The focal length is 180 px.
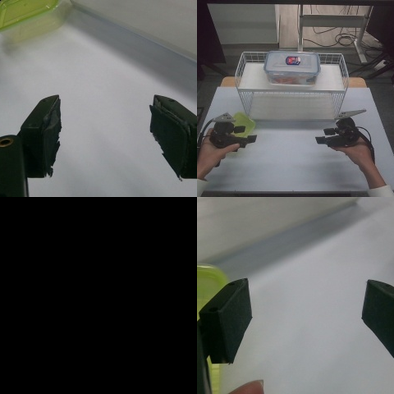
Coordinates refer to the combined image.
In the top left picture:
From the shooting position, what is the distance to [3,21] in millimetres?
355

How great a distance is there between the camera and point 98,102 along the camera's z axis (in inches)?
9.97

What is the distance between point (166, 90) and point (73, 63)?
6.08 inches

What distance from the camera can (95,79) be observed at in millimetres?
274

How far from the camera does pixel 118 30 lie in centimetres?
30.6

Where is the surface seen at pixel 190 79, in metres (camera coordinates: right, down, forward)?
(0.116, -0.024, 0.231)

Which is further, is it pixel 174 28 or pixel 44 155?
pixel 174 28

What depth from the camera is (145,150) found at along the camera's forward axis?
206 millimetres

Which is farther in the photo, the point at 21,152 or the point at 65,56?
the point at 65,56

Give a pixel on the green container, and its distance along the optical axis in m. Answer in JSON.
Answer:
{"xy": [25, 14], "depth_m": 0.338}

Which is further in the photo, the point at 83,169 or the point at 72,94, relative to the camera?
the point at 72,94

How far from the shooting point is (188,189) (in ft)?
0.59

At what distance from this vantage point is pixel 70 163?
0.22 metres

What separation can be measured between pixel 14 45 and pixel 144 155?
1.115 feet

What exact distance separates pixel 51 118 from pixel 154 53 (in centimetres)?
22.2

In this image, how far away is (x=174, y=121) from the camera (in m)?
0.08

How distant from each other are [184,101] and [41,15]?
0.28 metres

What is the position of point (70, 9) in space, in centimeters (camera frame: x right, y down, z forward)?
(-5.8, -18.8, 37.4)
